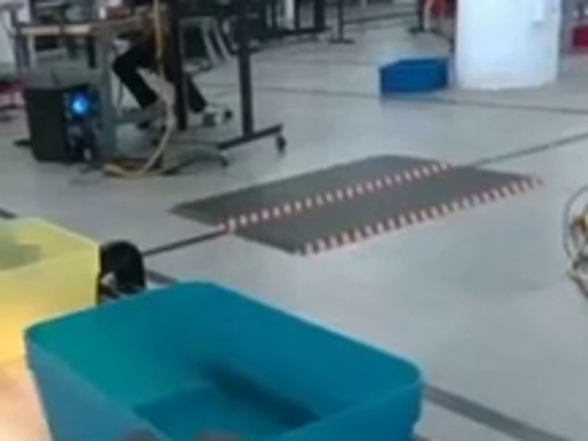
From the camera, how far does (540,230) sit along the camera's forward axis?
364.9cm

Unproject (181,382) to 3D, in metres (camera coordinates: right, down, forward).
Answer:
(-0.068, 0.098, 0.529)

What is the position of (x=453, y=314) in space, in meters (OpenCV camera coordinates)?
(0.465, 0.294, 2.873)

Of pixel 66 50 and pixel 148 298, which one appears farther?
pixel 66 50

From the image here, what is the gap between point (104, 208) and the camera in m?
4.234

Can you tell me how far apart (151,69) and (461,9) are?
2244 mm

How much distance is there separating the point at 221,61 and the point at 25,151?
143.5cm

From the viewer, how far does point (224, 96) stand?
5.905m

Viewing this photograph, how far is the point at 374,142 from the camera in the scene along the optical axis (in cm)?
526.3

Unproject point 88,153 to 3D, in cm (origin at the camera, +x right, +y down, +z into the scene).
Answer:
(-121.8, -40.3, 517.9)

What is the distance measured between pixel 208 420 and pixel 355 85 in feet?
21.497

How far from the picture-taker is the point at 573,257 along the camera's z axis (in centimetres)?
330.1

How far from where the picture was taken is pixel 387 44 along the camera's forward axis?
7.211m

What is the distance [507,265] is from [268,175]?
5.488 feet

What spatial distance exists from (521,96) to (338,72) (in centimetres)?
143.4

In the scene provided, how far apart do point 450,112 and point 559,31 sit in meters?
1.013

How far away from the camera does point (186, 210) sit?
4114 mm

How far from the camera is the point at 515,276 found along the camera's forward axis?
317.3cm

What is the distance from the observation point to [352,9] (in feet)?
23.263
